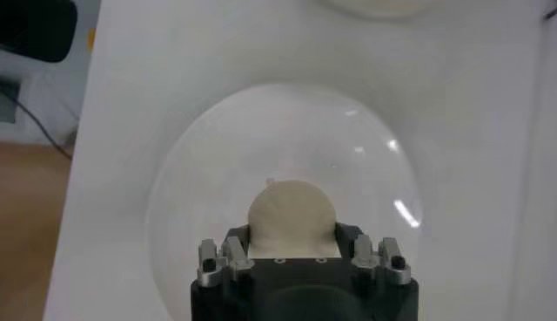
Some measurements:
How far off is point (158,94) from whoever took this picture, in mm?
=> It's 301 millimetres away.
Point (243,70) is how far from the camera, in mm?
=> That's 323 millimetres.
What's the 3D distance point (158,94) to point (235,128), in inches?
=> Close to 3.4 inches.
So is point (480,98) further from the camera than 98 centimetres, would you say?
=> Nope.
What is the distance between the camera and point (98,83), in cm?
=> 28.8 centimetres from the camera.
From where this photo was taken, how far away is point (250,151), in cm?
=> Maybe 31.8 centimetres.
